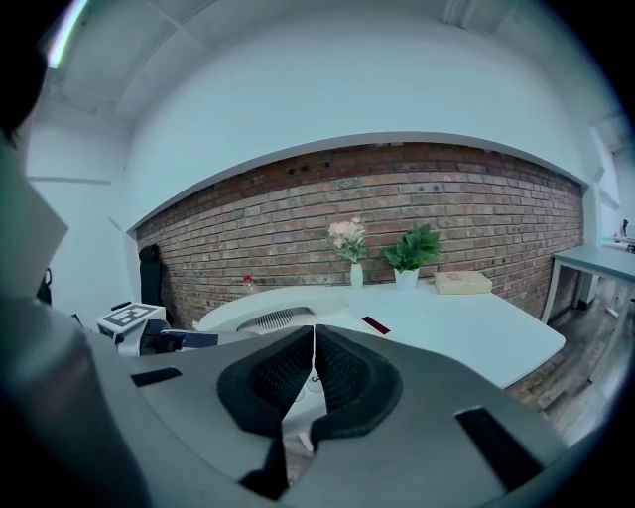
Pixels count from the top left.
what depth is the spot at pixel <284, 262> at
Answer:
Estimated at 816 millimeters.
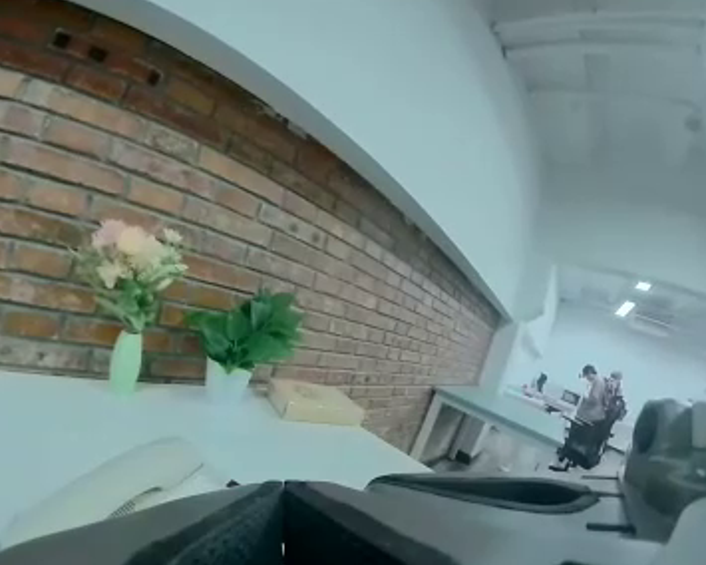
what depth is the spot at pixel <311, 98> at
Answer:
Estimated at 630 millimeters.
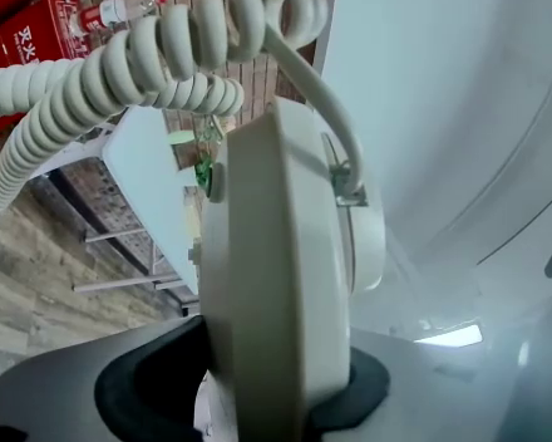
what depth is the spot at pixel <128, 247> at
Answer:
Estimated at 1382 millimeters.
